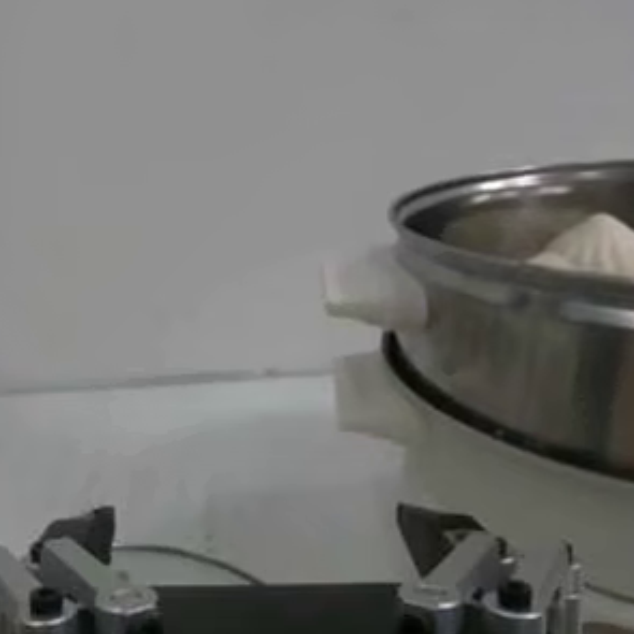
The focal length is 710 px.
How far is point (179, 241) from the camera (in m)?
0.67
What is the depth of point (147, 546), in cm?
46.2
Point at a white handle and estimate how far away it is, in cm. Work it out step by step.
Position in the image: (375, 295)
Edges: (323, 289), (422, 289)
Size in pixels = 422 - 323 = 99 px
Physical size ≈ 4.7 cm
Distance from the camera = focal length * physical size / size in pixels = 710 * 4.7 / 99 = 33.7 cm
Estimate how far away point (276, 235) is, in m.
0.67
